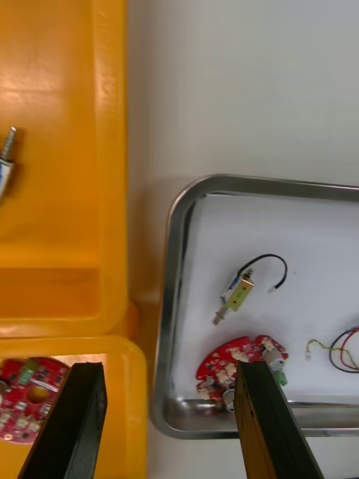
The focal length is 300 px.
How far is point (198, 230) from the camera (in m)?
0.246
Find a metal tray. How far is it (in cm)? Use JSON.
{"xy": [172, 408], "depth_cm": 29.2}
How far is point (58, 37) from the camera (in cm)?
19.6
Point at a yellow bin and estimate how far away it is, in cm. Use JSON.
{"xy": [63, 223], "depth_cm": 23.5}
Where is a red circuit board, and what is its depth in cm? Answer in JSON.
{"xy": [218, 371], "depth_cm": 27.9}
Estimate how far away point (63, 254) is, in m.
0.243
